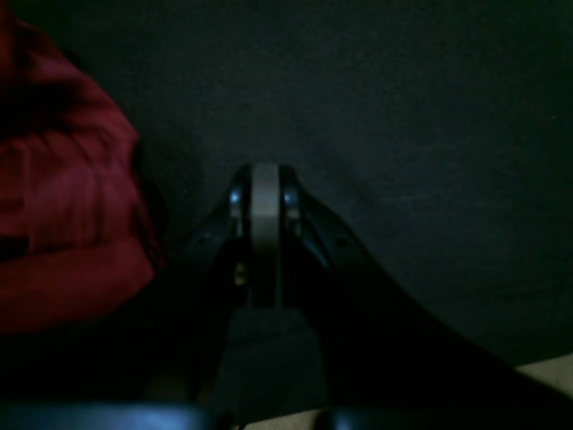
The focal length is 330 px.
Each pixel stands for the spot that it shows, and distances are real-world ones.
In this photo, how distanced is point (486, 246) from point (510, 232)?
0.016 m

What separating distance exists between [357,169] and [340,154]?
13mm

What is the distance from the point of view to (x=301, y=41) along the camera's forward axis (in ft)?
0.593

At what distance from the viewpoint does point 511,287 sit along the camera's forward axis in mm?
204

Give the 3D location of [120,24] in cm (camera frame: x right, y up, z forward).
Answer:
(-9.1, 10.4, 17.5)

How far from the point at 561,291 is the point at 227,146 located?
220 millimetres

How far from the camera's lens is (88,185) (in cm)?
16.6

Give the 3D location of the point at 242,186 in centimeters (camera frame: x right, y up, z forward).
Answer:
(-1.3, 0.8, 9.7)

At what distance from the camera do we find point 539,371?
0.212 m

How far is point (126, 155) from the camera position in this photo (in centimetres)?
17.1

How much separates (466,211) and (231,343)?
16.1cm

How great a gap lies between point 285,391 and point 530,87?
23.0 centimetres

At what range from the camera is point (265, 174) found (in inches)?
4.01

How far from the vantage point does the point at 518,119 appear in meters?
0.192

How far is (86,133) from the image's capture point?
16.8 centimetres

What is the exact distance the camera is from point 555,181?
197mm

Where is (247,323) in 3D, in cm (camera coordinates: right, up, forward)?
(-2.4, -6.6, 19.6)

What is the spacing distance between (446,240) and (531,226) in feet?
0.170
